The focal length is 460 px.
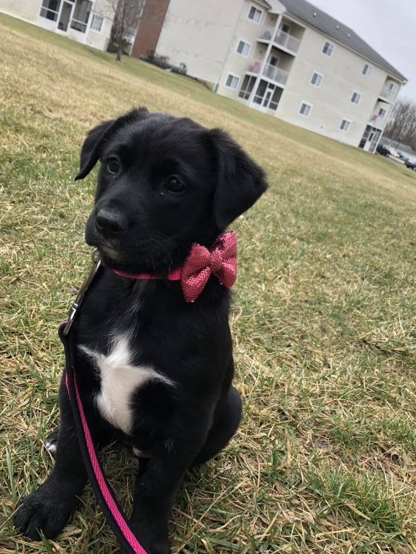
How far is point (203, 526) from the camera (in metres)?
1.87

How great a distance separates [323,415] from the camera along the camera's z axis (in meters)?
2.78

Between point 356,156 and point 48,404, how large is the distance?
36807 mm

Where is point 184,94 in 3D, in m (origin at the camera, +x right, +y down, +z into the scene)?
(-1.22, -9.41, 23.41)

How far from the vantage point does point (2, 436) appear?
1929 millimetres

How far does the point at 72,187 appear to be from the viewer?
4497 millimetres

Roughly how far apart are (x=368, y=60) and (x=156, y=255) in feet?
179

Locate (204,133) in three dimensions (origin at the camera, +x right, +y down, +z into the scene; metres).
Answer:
(-0.01, -0.55, 1.75)

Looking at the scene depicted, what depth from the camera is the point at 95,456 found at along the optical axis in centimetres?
155

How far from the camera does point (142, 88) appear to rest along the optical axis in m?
16.9

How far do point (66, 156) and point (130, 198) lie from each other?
392cm

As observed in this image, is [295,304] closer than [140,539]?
No

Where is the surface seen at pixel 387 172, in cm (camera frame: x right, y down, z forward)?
(1236, -724, 3135)

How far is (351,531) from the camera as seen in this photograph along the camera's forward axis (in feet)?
6.72

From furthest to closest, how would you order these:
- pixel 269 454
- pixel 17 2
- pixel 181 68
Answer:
1. pixel 181 68
2. pixel 17 2
3. pixel 269 454

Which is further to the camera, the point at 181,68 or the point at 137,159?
the point at 181,68

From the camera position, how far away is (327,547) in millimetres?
1959

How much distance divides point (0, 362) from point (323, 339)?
2.37 meters

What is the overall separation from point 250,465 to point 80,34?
4139 cm

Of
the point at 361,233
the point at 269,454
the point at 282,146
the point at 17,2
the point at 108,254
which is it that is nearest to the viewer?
the point at 108,254

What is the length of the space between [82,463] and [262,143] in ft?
49.9

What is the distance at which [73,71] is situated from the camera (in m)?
13.0

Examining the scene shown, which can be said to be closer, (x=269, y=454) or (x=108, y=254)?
(x=108, y=254)
